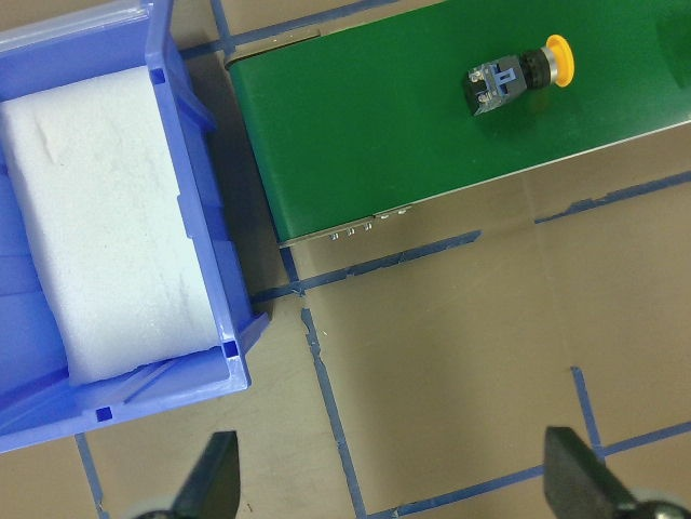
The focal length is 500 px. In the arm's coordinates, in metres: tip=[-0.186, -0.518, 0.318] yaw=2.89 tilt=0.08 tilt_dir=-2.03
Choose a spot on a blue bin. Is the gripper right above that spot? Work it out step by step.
Blue bin: pixel (116, 37)
Going straight down, the gripper lands at: (356, 311)
Error right in the picture ≈ -0.194 m
Error up in the picture ≈ 0.235 m
Picture right, in the arm's axes = (cos(yaw), sin(yaw)) = (cos(2.89), sin(2.89)) = (-0.969, 0.249)
Picture up, in the arm's axes = (-sin(yaw), cos(yaw)) = (-0.249, -0.969)
Move = error right × picture right + error up × picture up = -0.194 × (-0.969, 0.249) + 0.235 × (-0.249, -0.969) = (0.129, -0.276) m
Target = tip + move = (-0.186, -0.518) + (0.129, -0.276) = (-0.057, -0.794) m
Distance to move = √(0.129² + (-0.276)²) = 0.305 m
Lined up (within 0.02 m)? 0.305 ≥ 0.02, so no
